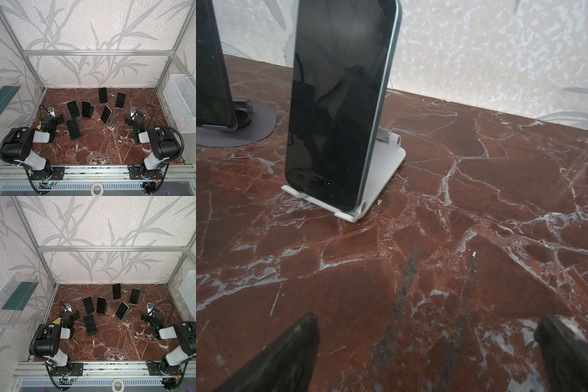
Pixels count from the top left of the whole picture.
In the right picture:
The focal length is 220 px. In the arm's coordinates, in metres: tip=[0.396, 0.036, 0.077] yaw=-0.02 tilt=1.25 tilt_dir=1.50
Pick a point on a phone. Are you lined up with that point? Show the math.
Phone: pixel (337, 101)
Going straight down, the gripper lands at: (408, 359)
Offset right in the picture ~ -0.066 m
Offset up in the picture ~ 0.130 m
Picture right, in the arm's axes = (cos(yaw), sin(yaw)) = (cos(-0.02), sin(-0.02)) = (1.000, -0.020)
Picture up, in the arm's axes = (-sin(yaw), cos(yaw)) = (0.020, 1.000)
Move = offset right * picture right + offset up * picture up = -0.066 * (1.000, -0.020) + 0.130 * (0.020, 1.000) = (-0.063, 0.131) m
New position = tip + move = (0.396, 0.036) + (-0.063, 0.131) = (0.333, 0.167) m
Length of the move = sqrt((-0.063)**2 + 0.131**2) = 0.145 m
Lined up (within 0.02 m)? 0.145 >= 0.02, so no
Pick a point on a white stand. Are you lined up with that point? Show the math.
White stand: pixel (388, 163)
Going straight down, the gripper lands at: (408, 359)
Offset right in the picture ~ -0.031 m
Offset up in the picture ~ 0.168 m
Picture right, in the arm's axes = (cos(yaw), sin(yaw)) = (cos(-0.02), sin(-0.02)) = (1.000, -0.020)
Picture up, in the arm's axes = (-sin(yaw), cos(yaw)) = (0.020, 1.000)
Move = offset right * picture right + offset up * picture up = -0.031 * (1.000, -0.020) + 0.168 * (0.020, 1.000) = (-0.028, 0.169) m
New position = tip + move = (0.396, 0.036) + (-0.028, 0.169) = (0.368, 0.205) m
Length of the move = sqrt((-0.028)**2 + 0.169**2) = 0.171 m
Lined up (within 0.02 m)? 0.171 >= 0.02, so no
